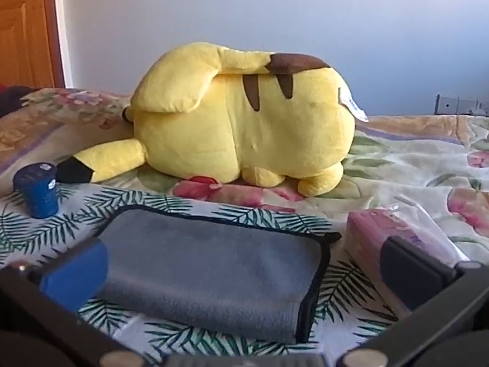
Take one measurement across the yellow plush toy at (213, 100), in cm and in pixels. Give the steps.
Physical size ≈ 22.1 cm
Endpoints: (209, 177), (216, 45)
Size in the image = √((216 − 209)² + (177 − 45)²) = 132 px
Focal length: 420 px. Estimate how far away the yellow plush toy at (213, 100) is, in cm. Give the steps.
Distance = focal length × physical size ÷ size in the image = 420 × 22.1 ÷ 132 = 70.3 cm
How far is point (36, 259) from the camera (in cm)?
47.6
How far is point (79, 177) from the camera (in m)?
0.65
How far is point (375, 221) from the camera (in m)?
0.46
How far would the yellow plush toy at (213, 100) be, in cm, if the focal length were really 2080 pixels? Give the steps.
Distance = focal length × physical size ÷ size in the image = 2080 × 22.1 ÷ 132 = 348.2 cm
